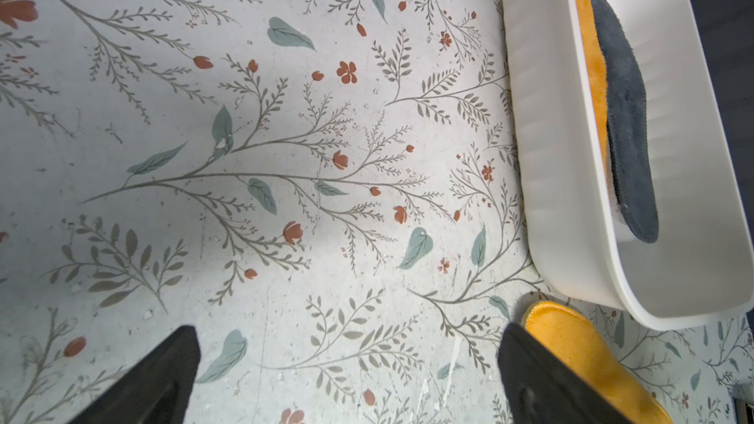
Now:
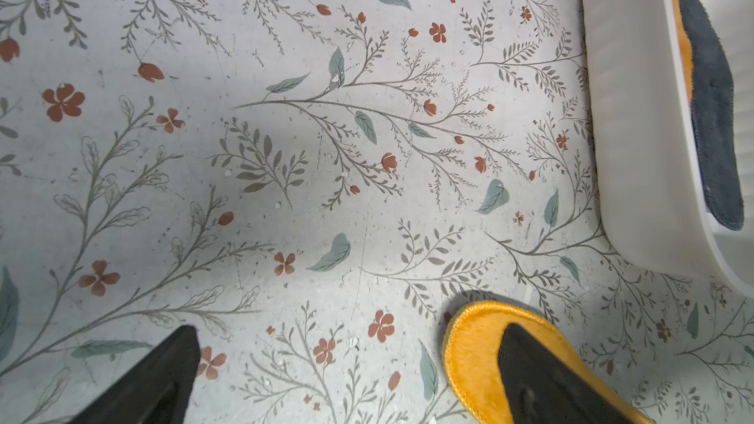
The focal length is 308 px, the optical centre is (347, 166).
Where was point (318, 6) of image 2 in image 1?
[195, 59]
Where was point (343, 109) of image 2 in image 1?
[232, 180]
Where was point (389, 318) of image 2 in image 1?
[298, 415]
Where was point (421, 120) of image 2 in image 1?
[330, 177]
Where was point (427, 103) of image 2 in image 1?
[337, 155]
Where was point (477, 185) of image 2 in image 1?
[397, 238]
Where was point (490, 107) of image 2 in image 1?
[409, 148]
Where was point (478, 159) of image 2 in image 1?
[397, 209]
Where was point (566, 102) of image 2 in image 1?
[491, 129]
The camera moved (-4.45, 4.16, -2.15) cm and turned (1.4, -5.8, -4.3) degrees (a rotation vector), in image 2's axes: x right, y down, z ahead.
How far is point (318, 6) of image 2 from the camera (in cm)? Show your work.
Same point in image 1: (195, 59)
Lens distortion: small, but non-square pixels can throw off triangulation
Depth by eye: about 20.6 cm
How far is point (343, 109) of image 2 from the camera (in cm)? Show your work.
Same point in image 1: (232, 180)
Lens distortion: small
With the camera's turn undone = (232, 180) rotated by (-1.4, 5.8, 4.3) degrees = (265, 180)
Parallax in x = 265 - 343 = -78 px
Pixels from centre = 265 - 347 = -82 px
Depth = (focal length * move right - pixels from centre * move ahead) / parallax = (308 * (-4.45) - (-82) * (-2.15)) / (-78) = (-1370.6 - 176.3) / (-78) = -1546.9 / (-78) = 19.8 cm
